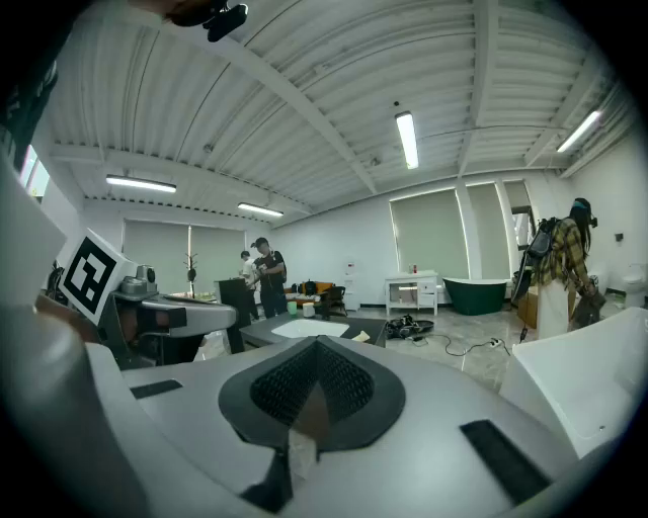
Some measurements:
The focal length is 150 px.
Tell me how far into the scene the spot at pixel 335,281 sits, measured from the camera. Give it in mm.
It's about 4145 millimetres away.

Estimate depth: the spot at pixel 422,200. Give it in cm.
Around 306.2 centimetres.

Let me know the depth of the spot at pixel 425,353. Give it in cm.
Roughly 142.4 centimetres from the viewpoint.

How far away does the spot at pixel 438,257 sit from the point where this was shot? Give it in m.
That's 2.908 metres.

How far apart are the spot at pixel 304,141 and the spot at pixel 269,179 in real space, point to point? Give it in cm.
approx 116.6 centimetres

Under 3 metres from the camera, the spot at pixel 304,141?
Yes.

